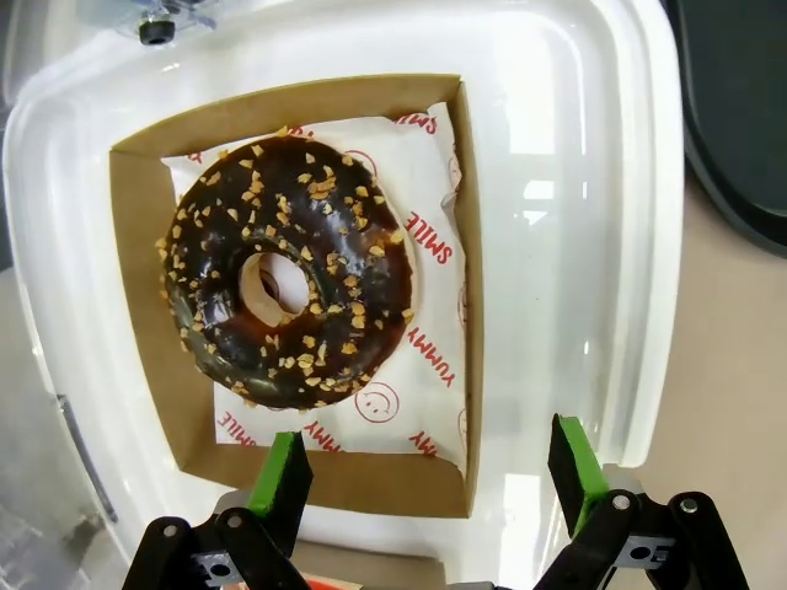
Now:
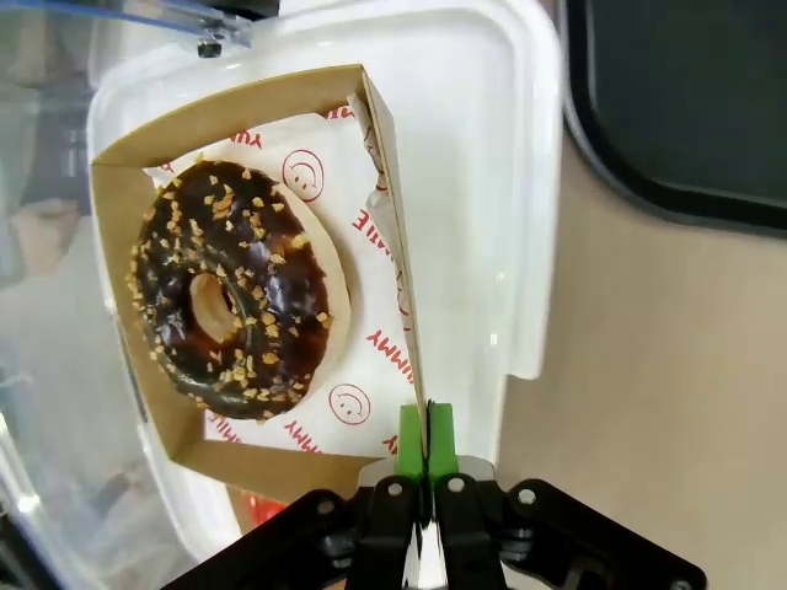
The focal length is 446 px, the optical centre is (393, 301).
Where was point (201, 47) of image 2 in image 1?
[143, 27]
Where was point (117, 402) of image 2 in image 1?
[77, 498]
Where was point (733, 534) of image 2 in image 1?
out of view
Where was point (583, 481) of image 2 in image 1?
hidden
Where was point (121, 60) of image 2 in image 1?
[43, 67]
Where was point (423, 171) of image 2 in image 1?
[486, 202]
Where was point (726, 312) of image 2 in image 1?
out of view
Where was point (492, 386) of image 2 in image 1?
hidden
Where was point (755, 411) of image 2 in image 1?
out of view
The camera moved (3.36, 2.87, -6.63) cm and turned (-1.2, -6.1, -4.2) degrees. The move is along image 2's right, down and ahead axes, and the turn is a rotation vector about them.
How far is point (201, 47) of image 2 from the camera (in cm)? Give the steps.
Match in image 1: (143, 27)
Lens distortion: too large to triangulate
Depth ≈ 17.3 cm
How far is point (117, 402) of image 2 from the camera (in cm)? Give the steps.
Match in image 1: (77, 498)
Lens distortion: too large to triangulate
Depth ≈ 31.7 cm
